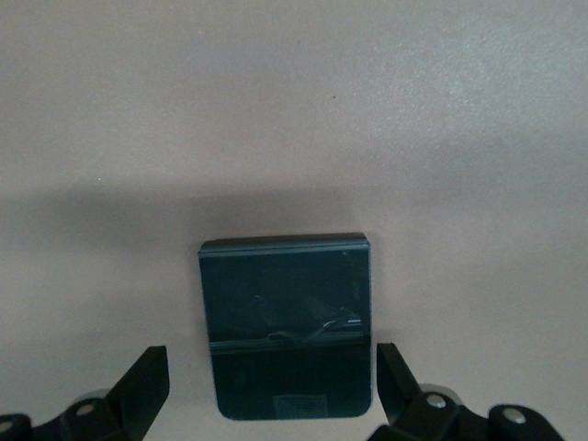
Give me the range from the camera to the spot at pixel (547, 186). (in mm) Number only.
150
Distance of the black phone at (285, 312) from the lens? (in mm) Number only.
145
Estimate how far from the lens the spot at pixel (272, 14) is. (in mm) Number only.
140
